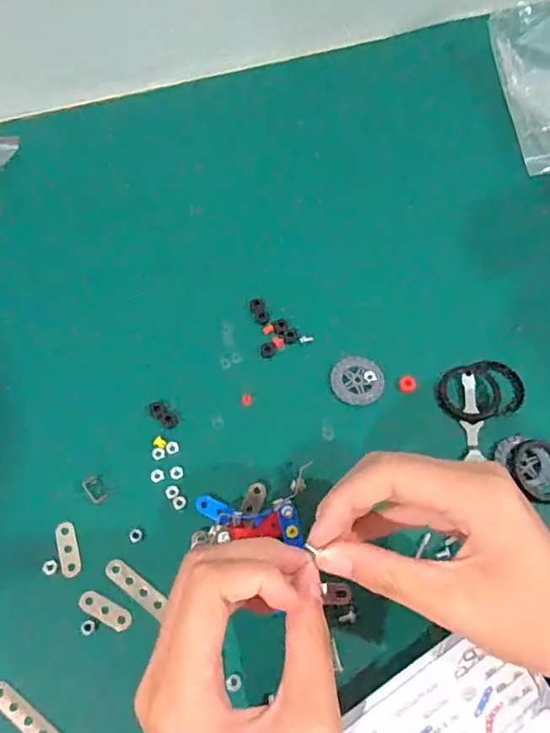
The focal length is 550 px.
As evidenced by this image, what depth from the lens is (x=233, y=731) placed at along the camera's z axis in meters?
0.180

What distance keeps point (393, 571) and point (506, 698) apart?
0.114 meters

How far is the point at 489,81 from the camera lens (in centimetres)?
47.3

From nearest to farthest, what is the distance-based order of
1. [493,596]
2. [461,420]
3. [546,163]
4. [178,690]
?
[178,690]
[493,596]
[461,420]
[546,163]

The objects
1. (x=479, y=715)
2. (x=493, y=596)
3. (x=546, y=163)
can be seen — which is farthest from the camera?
(x=546, y=163)

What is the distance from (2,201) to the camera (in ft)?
1.324

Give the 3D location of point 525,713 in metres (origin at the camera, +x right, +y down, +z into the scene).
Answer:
(0.121, 0.168, 0.266)

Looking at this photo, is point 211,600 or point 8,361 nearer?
point 211,600

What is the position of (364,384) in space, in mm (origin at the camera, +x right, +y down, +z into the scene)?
(57, 12, 350)

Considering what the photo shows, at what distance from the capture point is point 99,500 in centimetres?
30.8

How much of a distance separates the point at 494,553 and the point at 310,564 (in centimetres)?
7.0

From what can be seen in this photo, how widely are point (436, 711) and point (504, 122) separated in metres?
0.428

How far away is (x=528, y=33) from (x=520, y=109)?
0.225 feet

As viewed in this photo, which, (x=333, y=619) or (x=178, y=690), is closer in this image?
(x=178, y=690)

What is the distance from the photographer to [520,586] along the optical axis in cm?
20.5

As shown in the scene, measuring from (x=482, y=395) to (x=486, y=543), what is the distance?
15.7 cm

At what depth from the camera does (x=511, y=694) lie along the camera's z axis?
0.878 feet

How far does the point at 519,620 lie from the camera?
0.205 metres

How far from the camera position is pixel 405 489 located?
0.217m

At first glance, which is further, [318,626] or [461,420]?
[461,420]

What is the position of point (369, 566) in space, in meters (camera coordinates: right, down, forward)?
(0.038, 0.080, 0.220)

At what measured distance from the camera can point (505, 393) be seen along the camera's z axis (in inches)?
13.77

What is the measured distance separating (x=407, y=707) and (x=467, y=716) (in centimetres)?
2.9
